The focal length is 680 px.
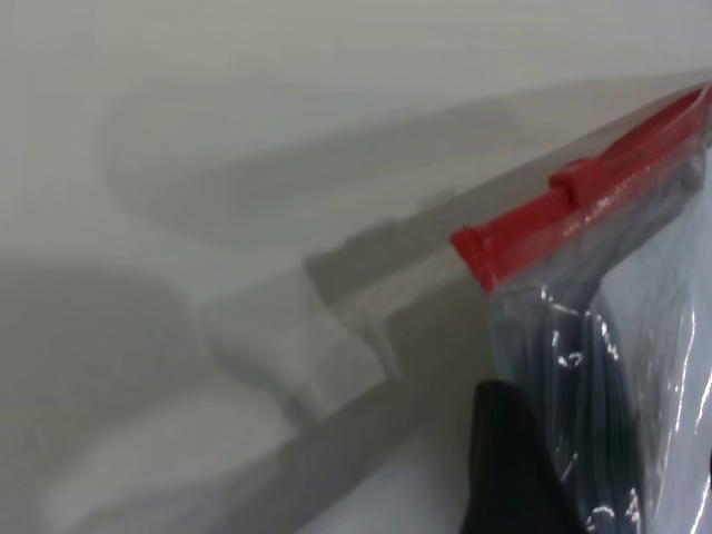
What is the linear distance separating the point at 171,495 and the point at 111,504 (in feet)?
0.03

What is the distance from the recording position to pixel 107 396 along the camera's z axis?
0.384 feet

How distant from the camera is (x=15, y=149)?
112 millimetres

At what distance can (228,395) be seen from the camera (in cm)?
13.0

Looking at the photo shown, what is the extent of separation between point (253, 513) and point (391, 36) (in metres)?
0.11

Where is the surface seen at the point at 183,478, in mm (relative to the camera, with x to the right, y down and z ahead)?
(-32, 37, 123)

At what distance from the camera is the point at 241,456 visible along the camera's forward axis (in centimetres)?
13.0

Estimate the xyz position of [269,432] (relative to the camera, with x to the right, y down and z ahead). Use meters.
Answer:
(-0.018, 0.031, 0.134)

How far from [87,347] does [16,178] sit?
30mm

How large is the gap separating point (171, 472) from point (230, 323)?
0.095 feet

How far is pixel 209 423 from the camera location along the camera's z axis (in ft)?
0.42

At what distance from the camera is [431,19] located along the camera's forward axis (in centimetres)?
17.4

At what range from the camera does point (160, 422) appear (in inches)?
4.80

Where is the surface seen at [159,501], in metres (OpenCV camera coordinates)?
(-0.036, 0.040, 0.120)

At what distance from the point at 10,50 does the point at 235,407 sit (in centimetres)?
7.3

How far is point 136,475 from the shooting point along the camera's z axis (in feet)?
0.39

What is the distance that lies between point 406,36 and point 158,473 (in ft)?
0.38

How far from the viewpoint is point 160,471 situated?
12.1 centimetres
